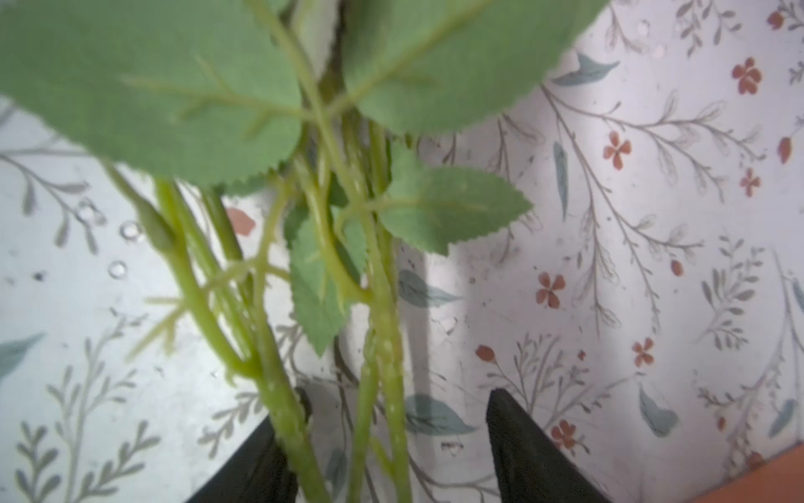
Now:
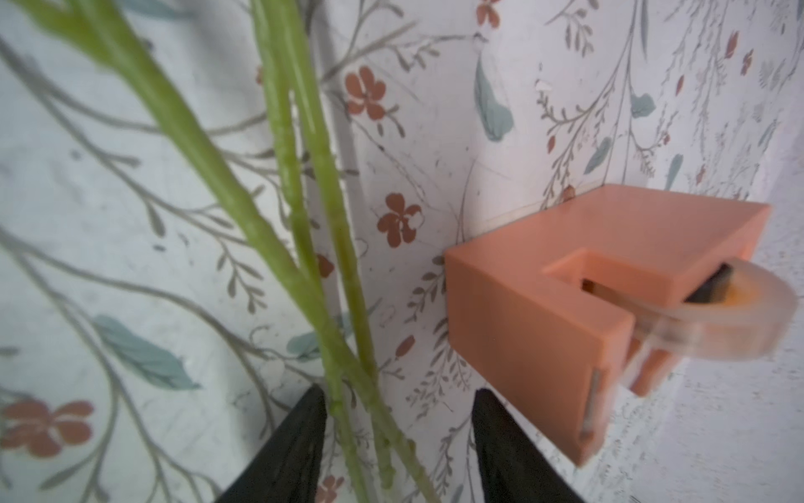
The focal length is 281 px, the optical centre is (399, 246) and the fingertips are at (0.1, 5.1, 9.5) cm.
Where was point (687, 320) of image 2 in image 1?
out of view
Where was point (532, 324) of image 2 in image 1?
out of view
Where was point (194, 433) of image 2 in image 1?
out of view
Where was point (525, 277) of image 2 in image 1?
out of view
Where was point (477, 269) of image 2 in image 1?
out of view
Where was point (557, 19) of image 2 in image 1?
[705, 336]
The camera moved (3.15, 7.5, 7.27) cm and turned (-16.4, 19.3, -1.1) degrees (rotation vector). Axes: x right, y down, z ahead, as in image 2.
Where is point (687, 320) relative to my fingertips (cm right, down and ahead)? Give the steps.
Same point in image 1: out of view, so can't triangulate
Depth by eye ≈ 8.4 cm
Right of the camera = (x - centre x) * depth / focal length = (687 - 399) * 8.4 / 281 = 8.6 cm
Down from the camera = (y - centre y) * depth / focal length = (320 - 246) * 8.4 / 281 = 2.2 cm
From the fingertips = (right, down, depth) - fingertips = (8.6, 2.2, 8.4) - (0.1, 5.1, 9.5) = (8.5, -2.9, -1.1) cm
Between the fingers? no
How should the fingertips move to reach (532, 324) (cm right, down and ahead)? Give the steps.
Same point in image 1: out of view, so can't triangulate
Depth by eye ≈ 7.7 cm
Right of the camera = (x - centre x) * depth / focal length = (532 - 399) * 7.7 / 281 = 3.6 cm
Down from the camera = (y - centre y) * depth / focal length = (324 - 246) * 7.7 / 281 = 2.1 cm
From the fingertips = (right, down, depth) - fingertips = (3.6, 2.1, 7.7) - (0.1, 5.1, 9.5) = (3.5, -3.0, -1.8) cm
Between the fingers? no
